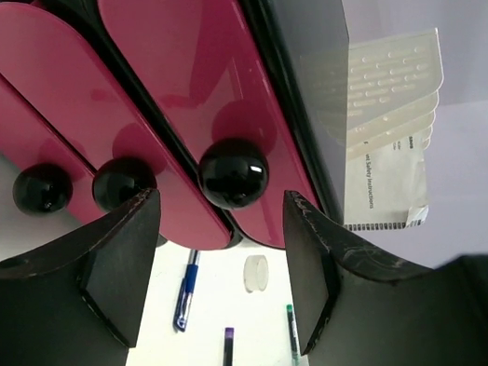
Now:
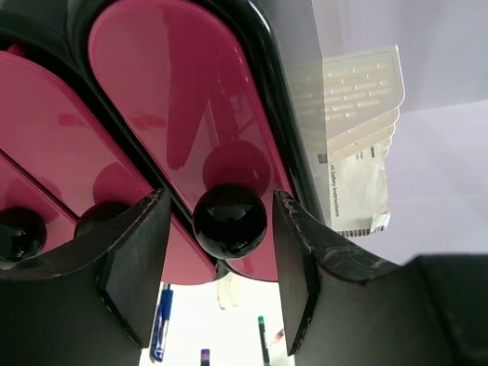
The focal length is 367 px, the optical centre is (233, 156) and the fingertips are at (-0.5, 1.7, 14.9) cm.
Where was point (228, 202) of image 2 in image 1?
[231, 153]
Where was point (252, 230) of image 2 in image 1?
[254, 183]
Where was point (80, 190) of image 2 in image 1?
[102, 147]
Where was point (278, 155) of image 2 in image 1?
[282, 117]
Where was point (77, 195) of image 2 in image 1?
[99, 152]
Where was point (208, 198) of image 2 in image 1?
[213, 150]
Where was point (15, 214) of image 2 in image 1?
[45, 170]
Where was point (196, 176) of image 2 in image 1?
[204, 130]
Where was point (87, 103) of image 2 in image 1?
[102, 58]
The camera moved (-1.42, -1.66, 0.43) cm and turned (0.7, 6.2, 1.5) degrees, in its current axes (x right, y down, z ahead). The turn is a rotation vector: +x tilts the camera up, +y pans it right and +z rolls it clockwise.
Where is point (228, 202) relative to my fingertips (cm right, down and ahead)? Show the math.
Same point in image 1: (231, 153)
Lens distortion: small
Without the rotation = (231, 153) rotated by (-0.7, -6.2, -1.5) degrees = (191, 158)
Shift in y = 158 - 202 = -44 px
Pixels from centre = 158 - 156 = 2 px
Depth = (focal length * move down - pixels from centre * move ahead) / shift = (367 * (-1.66) - 2 * 0.43) / (-44) = (-609.22 - 0.86) / (-44) = -610.08 / (-44) = 13.9 cm
Right of the camera = (x - centre x) * depth / focal length = (228 - 233) * 13.9 / 367 = -0.2 cm
Down from the camera = (y - centre y) * depth / focal length = (202 - 156) * 13.9 / 367 = 1.7 cm
From the fingertips = (right, down, depth) - fingertips = (-0.2, 1.7, 13.9) - (-0.5, 1.7, 14.9) = (0.3, 0.0, -1.0) cm
Between the fingers? yes
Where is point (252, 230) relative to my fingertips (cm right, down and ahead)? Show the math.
Same point in image 1: (254, 183)
Lens distortion: small
Without the rotation = (254, 183) rotated by (-0.7, -6.2, -1.5) degrees = (215, 187)
Shift in y = 187 - 230 = -43 px
Pixels from centre = 187 - 156 = 31 px
Depth = (focal length * move down - pixels from centre * move ahead) / shift = (367 * (-1.66) - 31 * 0.43) / (-43) = (-609.22 - 13.33) / (-43) = -622.55 / (-43) = 14.5 cm
Right of the camera = (x - centre x) * depth / focal length = (252 - 233) * 14.5 / 367 = 0.8 cm
Down from the camera = (y - centre y) * depth / focal length = (230 - 156) * 14.5 / 367 = 2.9 cm
From the fingertips = (right, down, depth) - fingertips = (0.8, 2.9, 14.5) - (-0.5, 1.7, 14.9) = (1.3, 1.2, -0.4) cm
Between the fingers? yes
